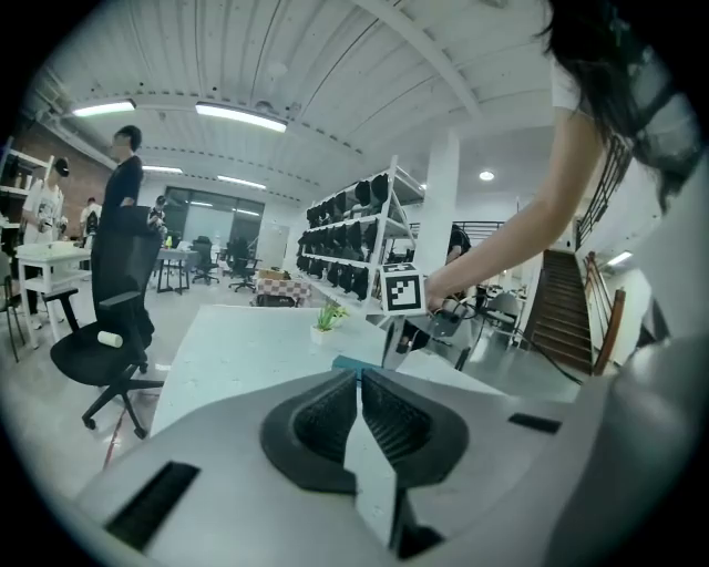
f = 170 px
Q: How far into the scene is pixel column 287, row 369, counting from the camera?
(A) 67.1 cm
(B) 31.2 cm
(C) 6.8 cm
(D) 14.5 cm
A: (B) 31.2 cm
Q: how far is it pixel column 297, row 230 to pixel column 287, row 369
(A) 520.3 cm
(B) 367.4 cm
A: (A) 520.3 cm
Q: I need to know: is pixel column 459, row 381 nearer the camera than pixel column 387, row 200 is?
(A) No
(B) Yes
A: (B) Yes
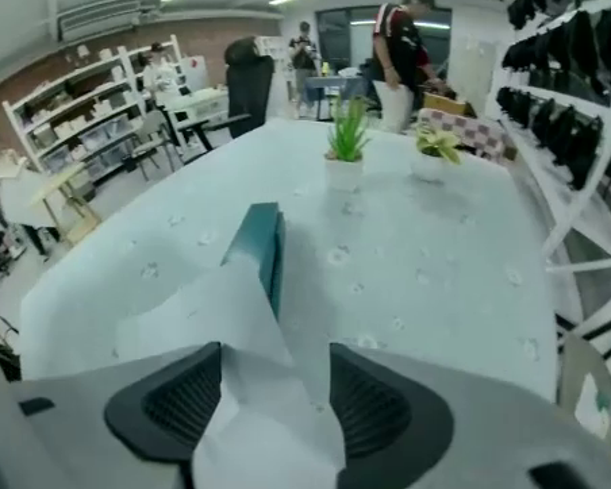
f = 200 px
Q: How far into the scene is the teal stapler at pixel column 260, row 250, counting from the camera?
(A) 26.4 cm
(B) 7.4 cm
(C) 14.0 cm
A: (C) 14.0 cm
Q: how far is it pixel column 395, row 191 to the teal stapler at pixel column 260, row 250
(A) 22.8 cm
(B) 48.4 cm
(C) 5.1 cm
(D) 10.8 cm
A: (A) 22.8 cm
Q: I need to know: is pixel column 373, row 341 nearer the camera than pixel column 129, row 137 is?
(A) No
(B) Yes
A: (B) Yes
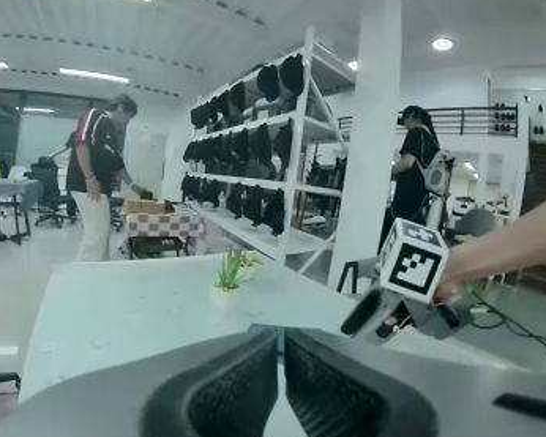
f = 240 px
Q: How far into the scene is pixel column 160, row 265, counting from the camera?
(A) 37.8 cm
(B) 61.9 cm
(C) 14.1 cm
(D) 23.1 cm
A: (B) 61.9 cm
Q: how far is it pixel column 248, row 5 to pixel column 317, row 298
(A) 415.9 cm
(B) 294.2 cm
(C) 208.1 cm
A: (B) 294.2 cm
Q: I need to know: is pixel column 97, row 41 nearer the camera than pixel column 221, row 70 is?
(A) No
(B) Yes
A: (B) Yes
